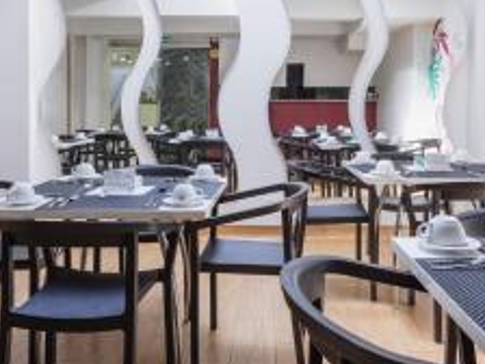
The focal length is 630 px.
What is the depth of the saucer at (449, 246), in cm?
152.3
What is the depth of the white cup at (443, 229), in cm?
154.0
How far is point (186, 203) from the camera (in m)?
2.27
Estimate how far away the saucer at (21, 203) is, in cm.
223.9
